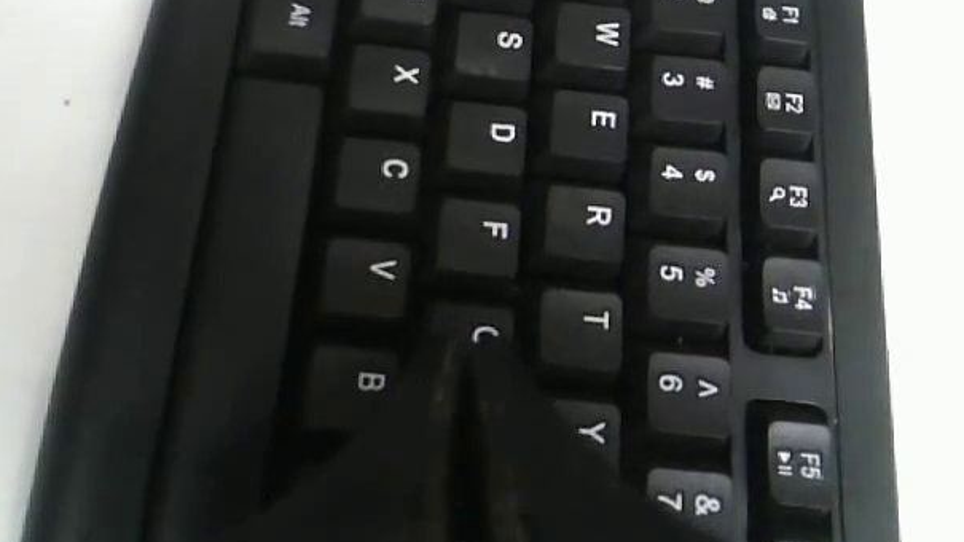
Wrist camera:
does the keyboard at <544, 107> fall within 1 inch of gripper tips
No

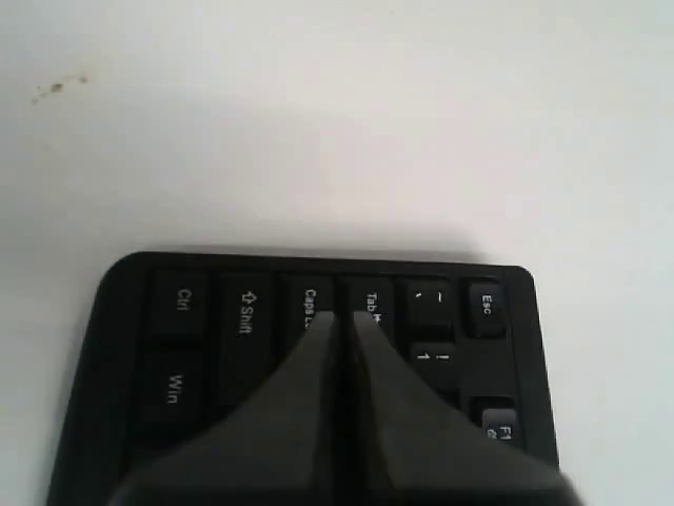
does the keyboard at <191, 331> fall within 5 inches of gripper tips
Yes

